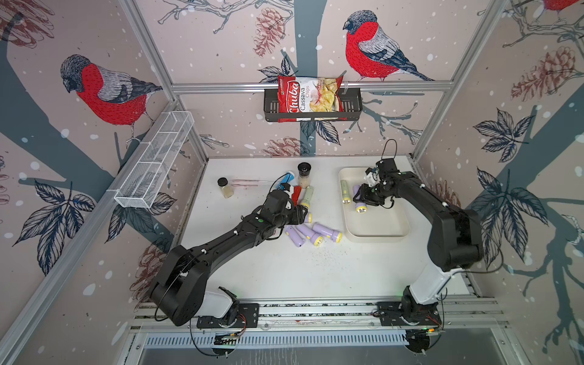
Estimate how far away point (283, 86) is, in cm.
88.4
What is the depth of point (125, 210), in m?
0.725
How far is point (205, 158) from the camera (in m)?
1.256
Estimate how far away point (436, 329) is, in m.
0.707
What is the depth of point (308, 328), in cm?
73.1
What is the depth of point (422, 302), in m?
0.627
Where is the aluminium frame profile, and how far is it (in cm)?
(349, 87), 92.1 cm
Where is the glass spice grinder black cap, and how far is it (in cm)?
(304, 168), 102.4 cm
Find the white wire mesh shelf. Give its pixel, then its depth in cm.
(138, 188), 71.1 cm
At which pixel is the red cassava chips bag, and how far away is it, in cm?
(295, 94), 88.5 cm
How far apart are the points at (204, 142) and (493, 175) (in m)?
1.277
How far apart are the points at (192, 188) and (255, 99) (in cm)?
56.7
